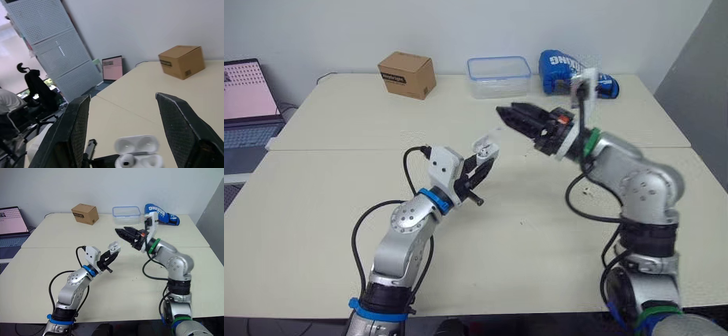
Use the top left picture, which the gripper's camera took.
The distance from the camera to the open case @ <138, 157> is 155 mm.
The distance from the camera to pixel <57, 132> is 62 mm.
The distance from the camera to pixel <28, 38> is 1214 mm.
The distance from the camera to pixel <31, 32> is 1216 mm.
